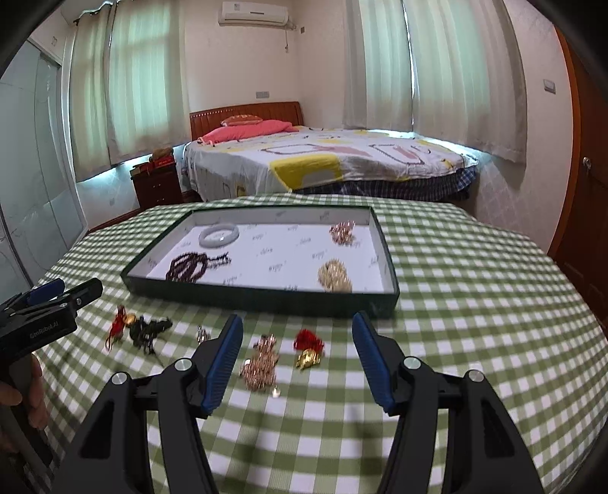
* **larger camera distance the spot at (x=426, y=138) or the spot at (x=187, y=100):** the spot at (x=187, y=100)
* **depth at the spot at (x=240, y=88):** 208.8 cm
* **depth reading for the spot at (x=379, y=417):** 13.1 cm
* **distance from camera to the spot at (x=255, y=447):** 12.0 cm
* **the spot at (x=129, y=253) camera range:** 36.1 cm
